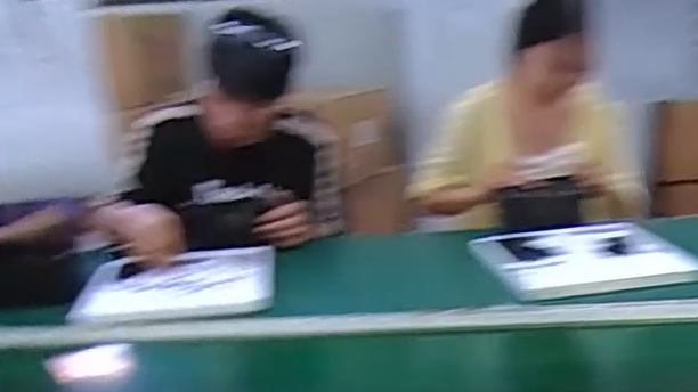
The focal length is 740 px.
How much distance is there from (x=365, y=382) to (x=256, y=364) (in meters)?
0.43

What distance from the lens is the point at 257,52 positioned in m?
1.59

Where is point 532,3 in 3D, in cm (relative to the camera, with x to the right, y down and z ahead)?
(38.2, -40.1, 155.0)

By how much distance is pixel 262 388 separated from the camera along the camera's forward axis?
168.2 cm

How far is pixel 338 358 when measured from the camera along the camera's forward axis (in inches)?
75.71

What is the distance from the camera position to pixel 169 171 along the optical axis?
1.73m

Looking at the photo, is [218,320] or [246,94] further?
[246,94]

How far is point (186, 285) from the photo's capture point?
49.75 inches

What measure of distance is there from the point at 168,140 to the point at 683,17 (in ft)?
3.87

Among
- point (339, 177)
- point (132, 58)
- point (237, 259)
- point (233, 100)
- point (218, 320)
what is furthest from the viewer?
point (132, 58)

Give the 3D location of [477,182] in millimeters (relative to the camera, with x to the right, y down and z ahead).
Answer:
(286, -29, 1655)

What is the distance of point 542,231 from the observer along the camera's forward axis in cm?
139.9

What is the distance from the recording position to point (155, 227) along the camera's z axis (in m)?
1.36

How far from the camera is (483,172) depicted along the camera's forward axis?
1.64 metres

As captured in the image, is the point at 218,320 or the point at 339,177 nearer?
the point at 218,320

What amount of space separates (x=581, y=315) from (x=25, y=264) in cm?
102.0

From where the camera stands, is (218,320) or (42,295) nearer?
(218,320)

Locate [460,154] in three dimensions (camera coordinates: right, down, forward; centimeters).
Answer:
(24.8, -9.3, 165.5)

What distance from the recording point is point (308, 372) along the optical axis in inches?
72.15

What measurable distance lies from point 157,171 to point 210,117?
0.605 feet

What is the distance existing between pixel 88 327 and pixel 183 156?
0.69 meters

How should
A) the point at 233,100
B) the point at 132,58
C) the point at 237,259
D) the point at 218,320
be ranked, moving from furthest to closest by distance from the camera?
the point at 132,58 > the point at 233,100 > the point at 237,259 > the point at 218,320

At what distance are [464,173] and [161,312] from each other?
0.77 meters
